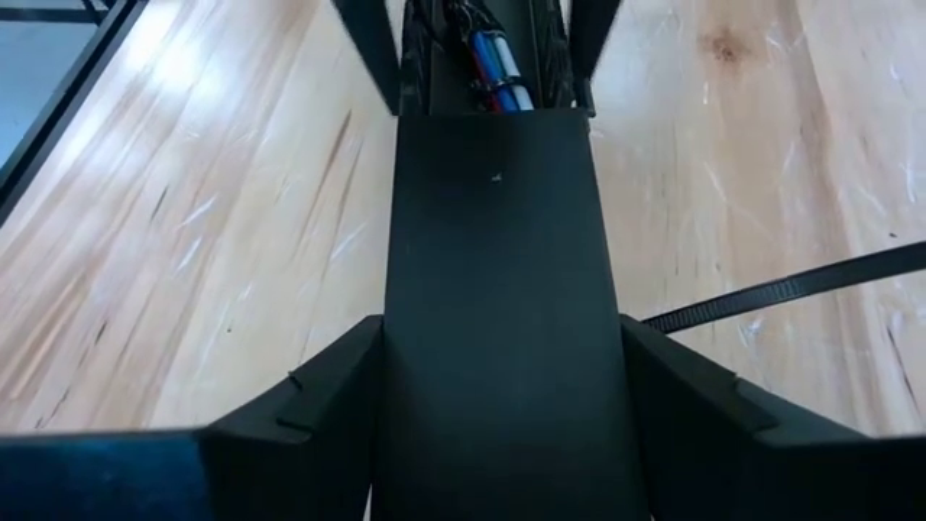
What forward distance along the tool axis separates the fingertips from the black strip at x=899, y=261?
43mm
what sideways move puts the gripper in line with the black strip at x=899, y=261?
129mm right
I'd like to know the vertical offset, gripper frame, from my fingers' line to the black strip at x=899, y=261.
3mm up
